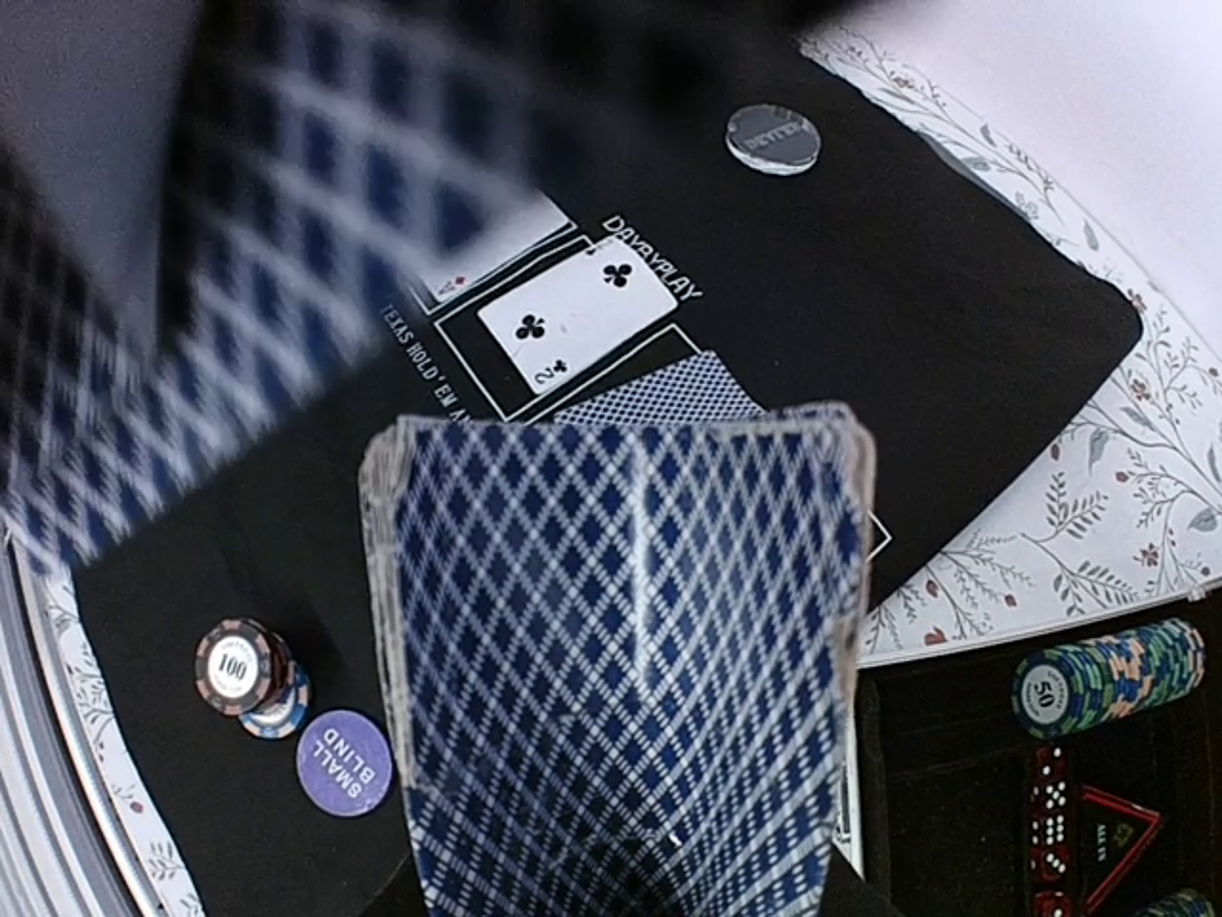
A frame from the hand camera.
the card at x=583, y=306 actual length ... 8.5 centimeters
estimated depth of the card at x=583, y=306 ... 32.1 centimeters
